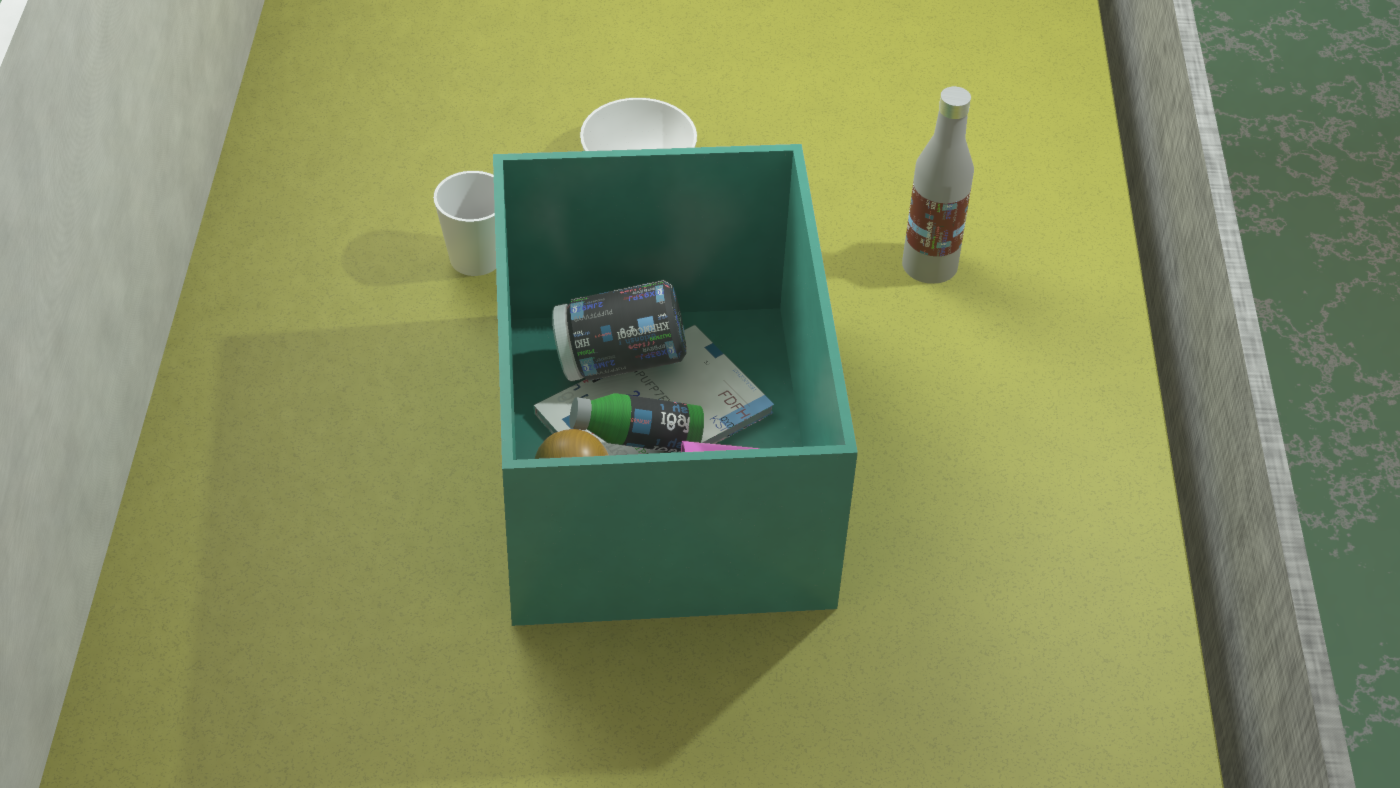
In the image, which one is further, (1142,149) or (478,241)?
(1142,149)

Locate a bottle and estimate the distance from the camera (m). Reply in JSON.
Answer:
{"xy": [639, 421], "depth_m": 1.980}

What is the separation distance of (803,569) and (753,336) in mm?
356

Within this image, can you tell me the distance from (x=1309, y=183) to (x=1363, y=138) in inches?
6.48

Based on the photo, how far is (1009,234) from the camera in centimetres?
228.5

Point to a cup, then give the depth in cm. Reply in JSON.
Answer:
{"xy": [468, 221], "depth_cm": 214.3}

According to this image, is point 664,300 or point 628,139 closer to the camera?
point 664,300

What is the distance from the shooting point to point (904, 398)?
6.939 feet

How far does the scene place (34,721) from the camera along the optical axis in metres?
1.759

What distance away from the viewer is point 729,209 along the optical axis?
6.835 feet

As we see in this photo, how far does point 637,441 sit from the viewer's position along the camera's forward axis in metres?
1.989

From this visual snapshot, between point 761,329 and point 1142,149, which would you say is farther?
point 1142,149

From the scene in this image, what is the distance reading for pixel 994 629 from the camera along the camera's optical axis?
1922mm

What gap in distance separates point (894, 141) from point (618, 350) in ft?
1.697

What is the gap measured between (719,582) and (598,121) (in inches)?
26.25

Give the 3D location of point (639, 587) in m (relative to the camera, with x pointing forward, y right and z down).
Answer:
(1.882, -0.054, 0.174)

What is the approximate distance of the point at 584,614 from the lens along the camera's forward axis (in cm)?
190.5

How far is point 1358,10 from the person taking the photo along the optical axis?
148.39 inches

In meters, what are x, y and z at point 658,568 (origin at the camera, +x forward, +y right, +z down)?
(1.864, -0.037, 0.156)
